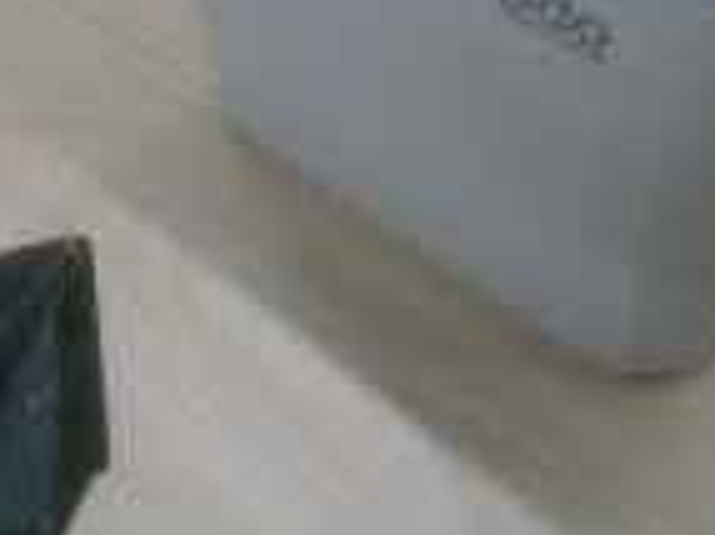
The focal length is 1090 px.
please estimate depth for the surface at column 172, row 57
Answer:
The camera is 304 millimetres from the surface at column 172, row 57.
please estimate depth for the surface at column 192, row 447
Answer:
The camera is 234 millimetres from the surface at column 192, row 447.
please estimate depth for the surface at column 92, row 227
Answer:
The camera is 270 millimetres from the surface at column 92, row 227.
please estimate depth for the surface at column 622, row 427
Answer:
The camera is 230 millimetres from the surface at column 622, row 427.
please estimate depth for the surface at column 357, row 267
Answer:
The camera is 258 millimetres from the surface at column 357, row 267.
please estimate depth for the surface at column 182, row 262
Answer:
The camera is 262 millimetres from the surface at column 182, row 262.
